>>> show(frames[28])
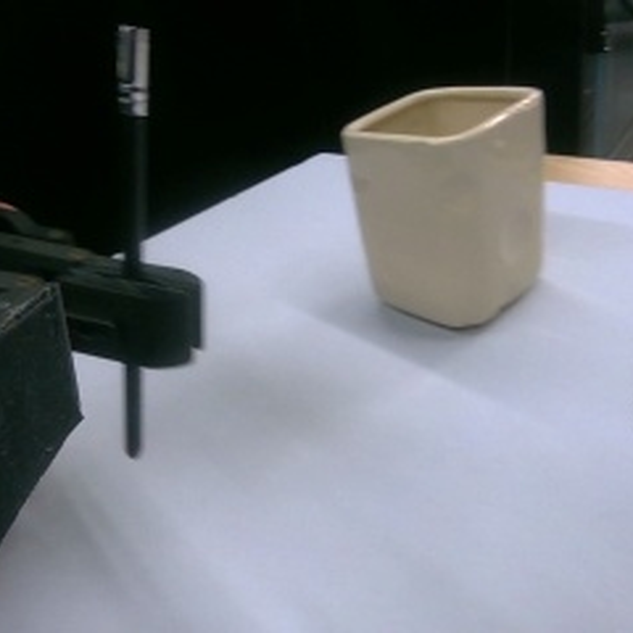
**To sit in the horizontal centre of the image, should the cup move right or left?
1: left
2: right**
1

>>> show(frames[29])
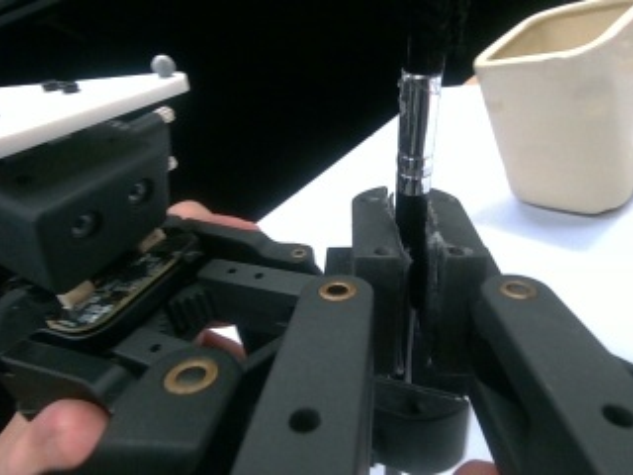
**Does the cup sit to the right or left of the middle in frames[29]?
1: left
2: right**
2

